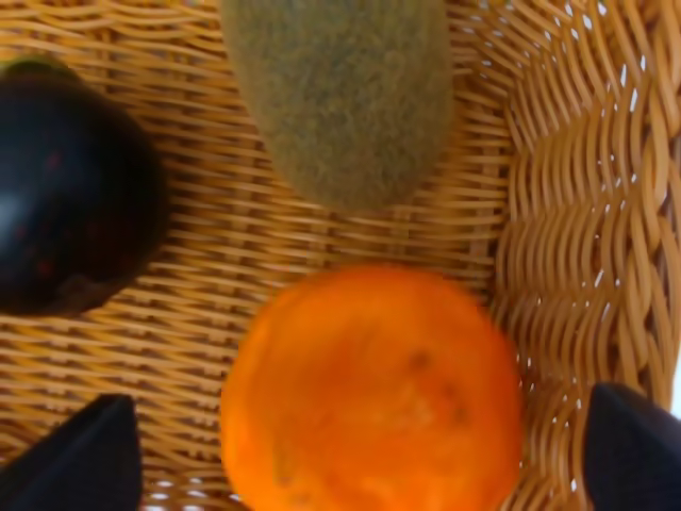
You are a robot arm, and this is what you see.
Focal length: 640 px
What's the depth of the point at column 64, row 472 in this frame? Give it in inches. ~3.6 in.
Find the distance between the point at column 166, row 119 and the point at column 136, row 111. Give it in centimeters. ~1.0 cm.
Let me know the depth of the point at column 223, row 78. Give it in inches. ~8.1 in.
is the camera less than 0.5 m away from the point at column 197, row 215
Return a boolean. True
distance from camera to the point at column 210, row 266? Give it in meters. ~0.207 m.
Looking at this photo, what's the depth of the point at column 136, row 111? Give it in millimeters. ~206 mm.
